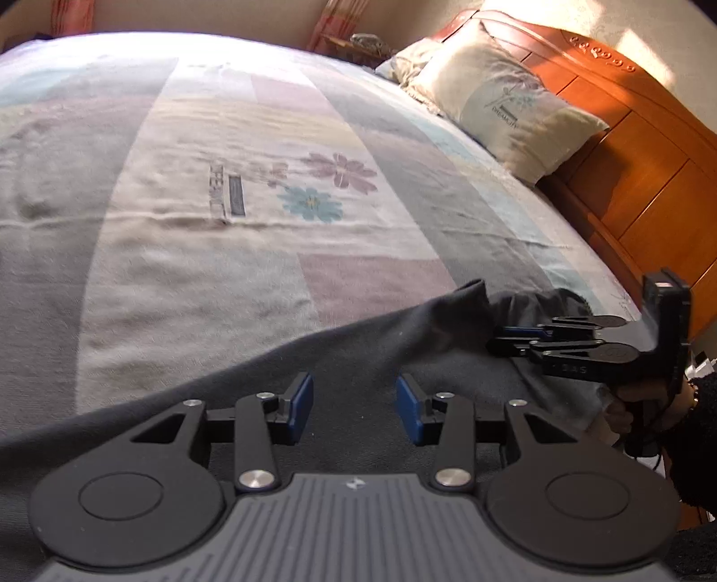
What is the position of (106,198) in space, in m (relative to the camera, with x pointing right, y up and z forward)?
(-0.223, 0.093, 0.229)

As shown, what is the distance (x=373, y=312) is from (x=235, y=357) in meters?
0.122

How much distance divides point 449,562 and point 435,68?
134.5 cm

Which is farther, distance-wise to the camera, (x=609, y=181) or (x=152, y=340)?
(x=609, y=181)

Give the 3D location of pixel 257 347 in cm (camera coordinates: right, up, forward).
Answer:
(-6.3, -3.0, 21.1)

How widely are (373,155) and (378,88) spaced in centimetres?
71.8

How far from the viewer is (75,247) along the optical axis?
188mm

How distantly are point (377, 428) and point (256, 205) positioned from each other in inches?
9.25

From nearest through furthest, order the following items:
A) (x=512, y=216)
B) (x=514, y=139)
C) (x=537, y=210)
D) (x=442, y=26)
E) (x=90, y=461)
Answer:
(x=90, y=461)
(x=512, y=216)
(x=537, y=210)
(x=514, y=139)
(x=442, y=26)

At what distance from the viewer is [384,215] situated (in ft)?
1.280

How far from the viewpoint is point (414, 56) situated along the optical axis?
1265mm

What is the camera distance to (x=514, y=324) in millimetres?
339

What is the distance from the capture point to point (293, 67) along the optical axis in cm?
80.2

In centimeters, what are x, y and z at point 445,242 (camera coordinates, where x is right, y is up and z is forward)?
(11.5, 7.5, 40.5)

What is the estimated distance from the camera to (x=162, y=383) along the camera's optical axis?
16.7 centimetres

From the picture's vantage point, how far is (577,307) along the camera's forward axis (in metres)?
0.407

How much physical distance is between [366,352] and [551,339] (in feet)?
0.661

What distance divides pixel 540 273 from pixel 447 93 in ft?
2.765

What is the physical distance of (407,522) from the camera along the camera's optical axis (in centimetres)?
4.8

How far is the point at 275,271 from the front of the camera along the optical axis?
263 millimetres

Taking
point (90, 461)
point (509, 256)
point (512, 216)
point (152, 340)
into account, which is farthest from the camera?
point (512, 216)

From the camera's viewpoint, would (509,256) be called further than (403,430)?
Yes

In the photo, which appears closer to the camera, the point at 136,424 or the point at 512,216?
the point at 136,424
